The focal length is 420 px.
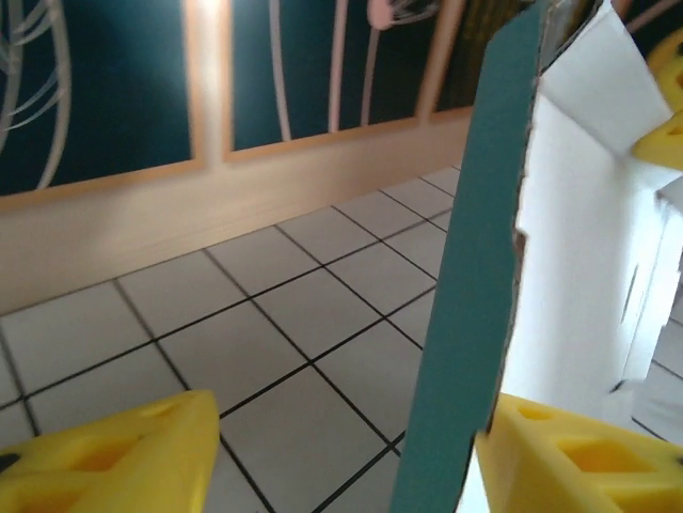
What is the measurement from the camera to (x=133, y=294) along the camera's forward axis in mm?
416

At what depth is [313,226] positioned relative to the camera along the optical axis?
558mm

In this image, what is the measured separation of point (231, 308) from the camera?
0.423 meters

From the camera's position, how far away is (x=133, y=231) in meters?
0.416

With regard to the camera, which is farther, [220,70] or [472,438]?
[220,70]

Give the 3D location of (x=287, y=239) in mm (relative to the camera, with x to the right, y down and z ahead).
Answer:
(-65, -24, 526)

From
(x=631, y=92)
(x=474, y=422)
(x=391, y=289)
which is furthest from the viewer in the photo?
(x=391, y=289)

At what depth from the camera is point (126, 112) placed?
1.162 feet

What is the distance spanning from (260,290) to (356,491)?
0.723 ft

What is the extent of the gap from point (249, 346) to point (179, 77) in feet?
0.811

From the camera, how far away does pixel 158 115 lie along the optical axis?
0.373 meters

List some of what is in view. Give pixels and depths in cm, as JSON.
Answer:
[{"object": "wooden back wall", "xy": [215, 204], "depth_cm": 46.6}]

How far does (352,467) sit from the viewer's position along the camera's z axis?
1.020 feet

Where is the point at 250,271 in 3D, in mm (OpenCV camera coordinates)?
(-99, 14, 468)

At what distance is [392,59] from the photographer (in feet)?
1.745

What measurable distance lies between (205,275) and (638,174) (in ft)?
1.266

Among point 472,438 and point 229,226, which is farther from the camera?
point 229,226

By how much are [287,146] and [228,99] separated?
0.321 ft
